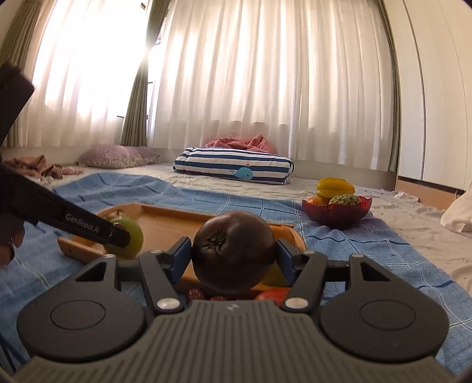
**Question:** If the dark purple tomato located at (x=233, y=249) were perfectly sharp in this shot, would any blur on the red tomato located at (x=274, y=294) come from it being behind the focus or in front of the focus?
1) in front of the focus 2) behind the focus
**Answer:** 2)

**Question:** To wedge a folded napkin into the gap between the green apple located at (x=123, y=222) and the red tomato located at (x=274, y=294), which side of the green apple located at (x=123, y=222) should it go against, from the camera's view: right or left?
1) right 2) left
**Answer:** 1)

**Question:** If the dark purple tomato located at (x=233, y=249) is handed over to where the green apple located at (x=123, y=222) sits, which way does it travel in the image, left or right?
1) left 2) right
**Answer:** 1)

